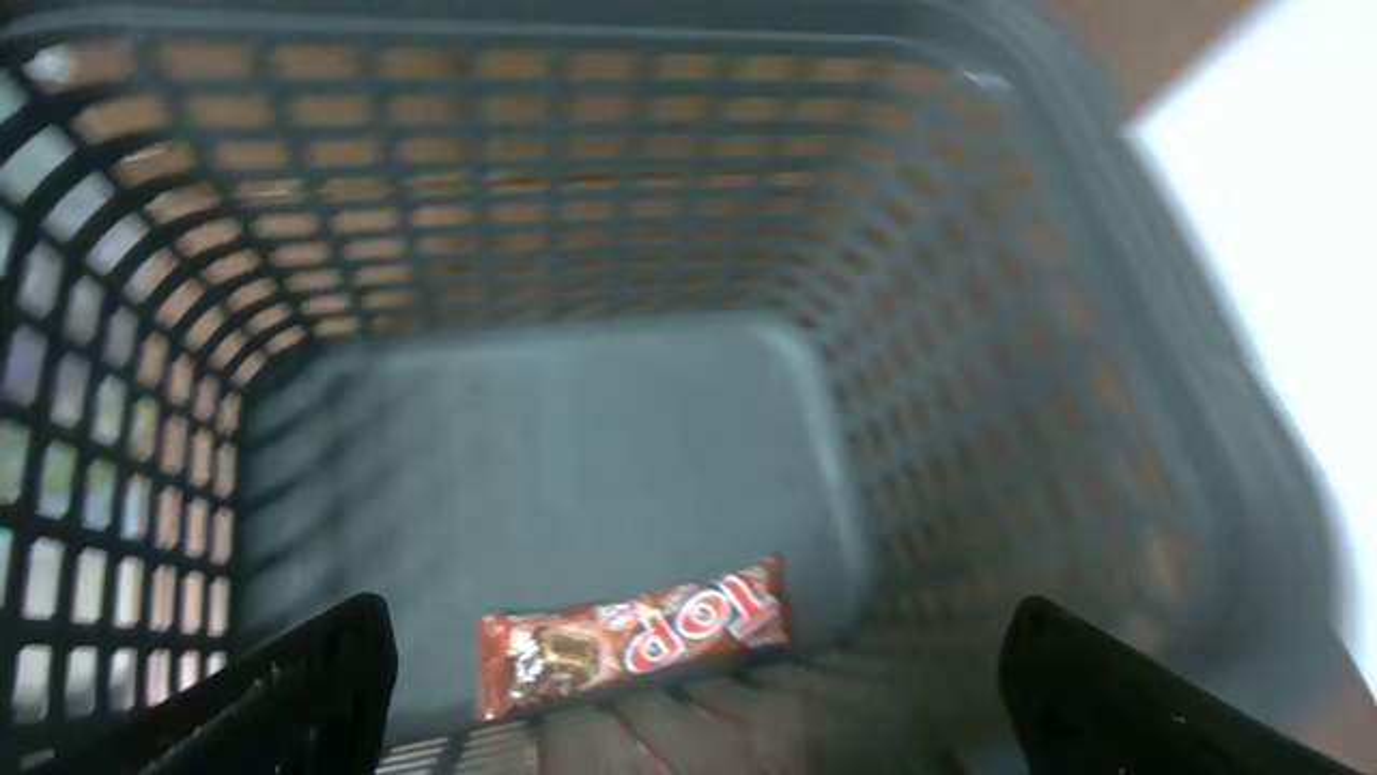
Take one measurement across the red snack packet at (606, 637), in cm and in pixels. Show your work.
Real size ≈ 17.4 cm
Edge pixels: (481, 669), (782, 594)
Size in pixels = √((782 − 481)² + (669 − 594)²) = 310 px
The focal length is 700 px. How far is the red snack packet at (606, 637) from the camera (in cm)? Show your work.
Distance = focal length × real size ÷ size in pixels = 700 × 17.4 ÷ 310 = 39.3 cm
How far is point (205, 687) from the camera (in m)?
0.07
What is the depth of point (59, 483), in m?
0.26
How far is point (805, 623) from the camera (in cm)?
41.2
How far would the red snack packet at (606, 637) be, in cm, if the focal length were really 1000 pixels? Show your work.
Distance = focal length × real size ÷ size in pixels = 1000 × 17.4 ÷ 310 = 56.1 cm
